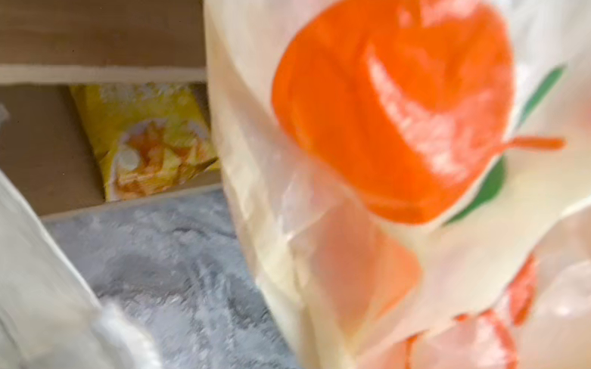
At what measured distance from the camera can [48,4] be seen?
0.782 ft

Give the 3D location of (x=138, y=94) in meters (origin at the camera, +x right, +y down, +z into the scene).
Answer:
(-0.137, -0.073, 0.441)

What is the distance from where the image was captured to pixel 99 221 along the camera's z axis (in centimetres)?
40.1

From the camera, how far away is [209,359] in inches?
16.22

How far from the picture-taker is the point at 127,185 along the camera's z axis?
39.7cm

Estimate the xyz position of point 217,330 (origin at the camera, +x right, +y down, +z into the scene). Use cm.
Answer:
(-6.7, 12.0, 43.2)

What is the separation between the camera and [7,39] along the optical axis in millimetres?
211

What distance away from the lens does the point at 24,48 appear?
215 mm

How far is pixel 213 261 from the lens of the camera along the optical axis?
0.468 m

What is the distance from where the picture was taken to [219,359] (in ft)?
1.373

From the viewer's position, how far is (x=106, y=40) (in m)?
0.255
